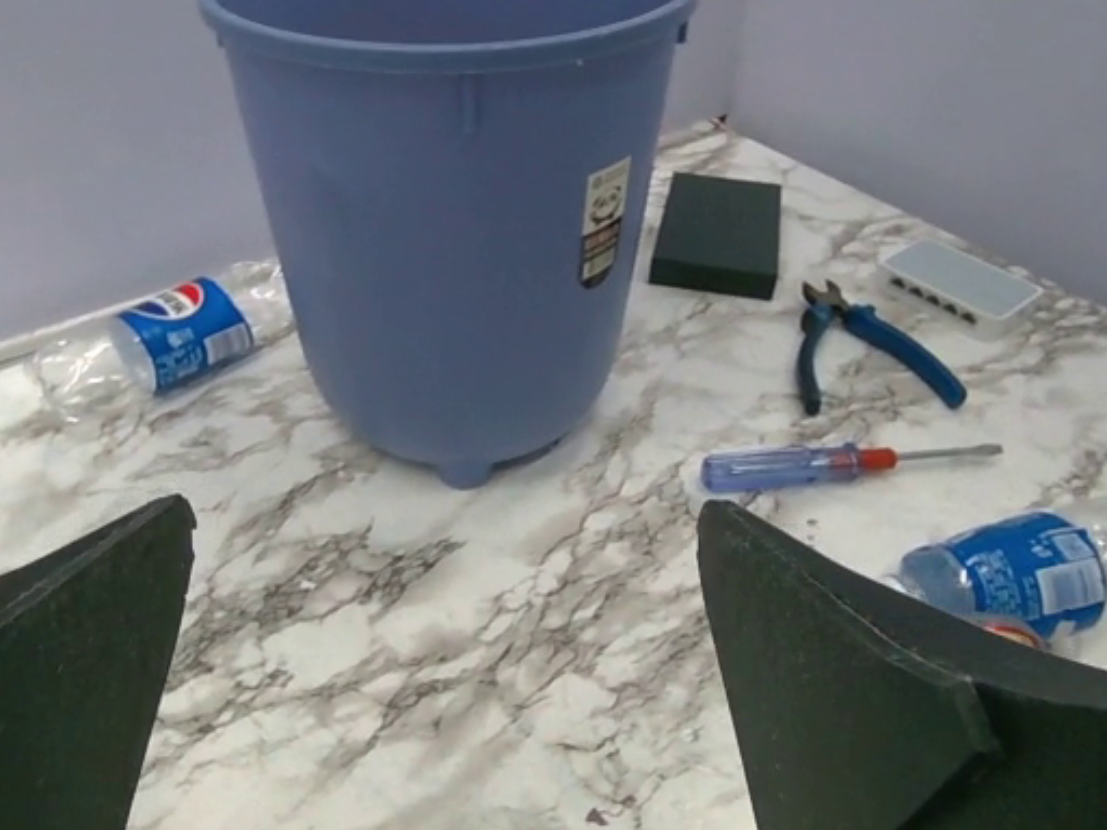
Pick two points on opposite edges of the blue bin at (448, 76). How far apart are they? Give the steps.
True span ≈ 20.1 cm
Opposite edges: (250, 142), (637, 231)
Apparent span = √((637 - 250)² + (231 - 142)²) = 397 px
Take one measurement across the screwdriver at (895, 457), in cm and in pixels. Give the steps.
True span ≈ 19.8 cm
Opposite edges: (701, 475), (1002, 448)
Apparent span = √((1002 - 701)² + (475 - 448)²) = 302 px
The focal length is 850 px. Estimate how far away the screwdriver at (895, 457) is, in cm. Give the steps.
Distance from the camera = focal length · true span / apparent span = 850 · 19.8 / 302 = 55.7 cm
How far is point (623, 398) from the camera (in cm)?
59.0
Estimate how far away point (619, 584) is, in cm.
47.2
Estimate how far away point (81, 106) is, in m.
0.597
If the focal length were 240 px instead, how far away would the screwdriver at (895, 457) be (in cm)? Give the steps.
Distance from the camera = focal length · true span / apparent span = 240 · 19.8 / 302 = 15.7 cm
